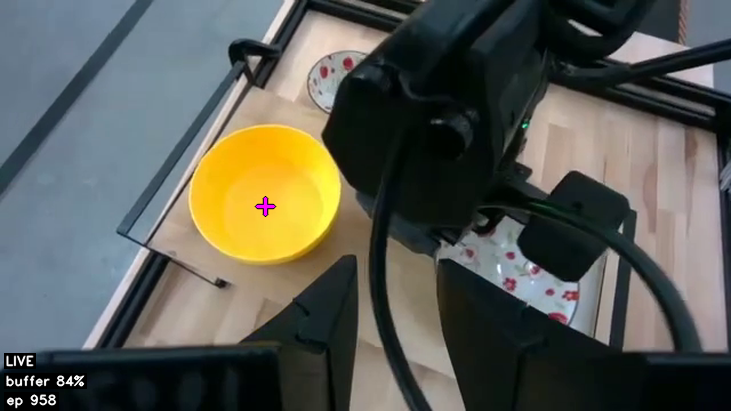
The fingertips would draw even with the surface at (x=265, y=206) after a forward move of 9.5 inches.
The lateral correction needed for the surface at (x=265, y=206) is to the left.
